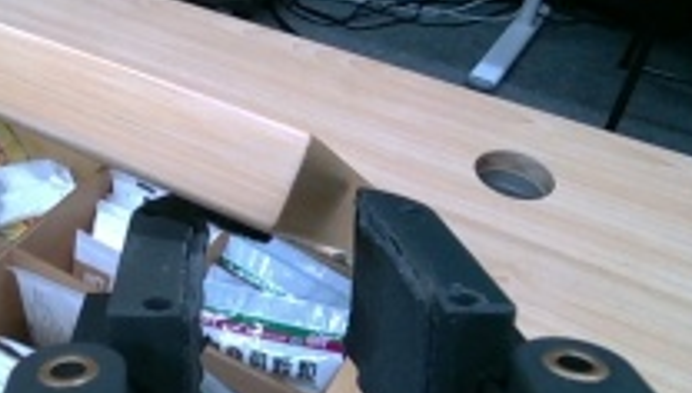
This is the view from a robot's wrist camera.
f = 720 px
The distance between the camera and the tea box lid at <14, 71> comes out to 9.0 centimeters.
The range from the camera to pixel <407, 361> is 8.2 centimeters.
The picture puts pixel <297, 318> at a depth of 26.9 centimeters.
Pixel <261, 151> lies at roughly 8.5 centimeters from the camera.
Seen from the camera, pixel <311, 268> lies at a depth of 28.9 centimeters.
From the viewpoint of this photo, pixel <81, 48> is 52.4 centimeters away.
